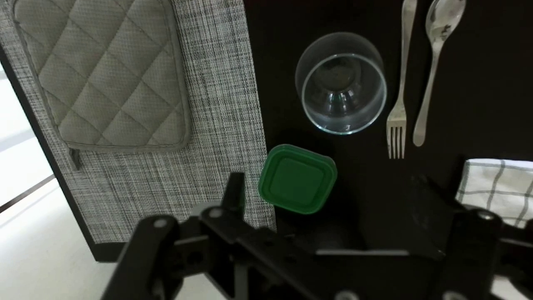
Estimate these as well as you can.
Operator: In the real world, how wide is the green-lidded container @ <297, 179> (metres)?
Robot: 0.091 m, roughly.
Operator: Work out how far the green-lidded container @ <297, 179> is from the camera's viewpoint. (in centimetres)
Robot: I'd estimate 38.9 cm.
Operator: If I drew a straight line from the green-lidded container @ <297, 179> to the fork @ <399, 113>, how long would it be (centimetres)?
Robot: My estimate is 14.6 cm.
